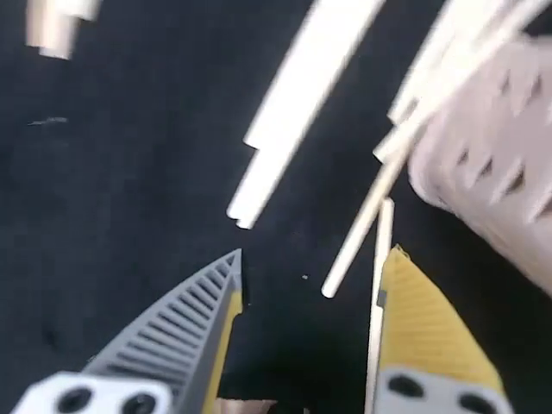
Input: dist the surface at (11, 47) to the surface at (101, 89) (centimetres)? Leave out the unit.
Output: 4
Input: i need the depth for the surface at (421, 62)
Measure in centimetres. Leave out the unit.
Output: 17
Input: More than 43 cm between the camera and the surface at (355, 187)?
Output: no
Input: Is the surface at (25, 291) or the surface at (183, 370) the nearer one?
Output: surface at (183, 370)
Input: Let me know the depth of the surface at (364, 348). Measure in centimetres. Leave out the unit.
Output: 20
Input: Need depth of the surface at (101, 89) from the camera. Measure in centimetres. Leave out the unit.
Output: 18
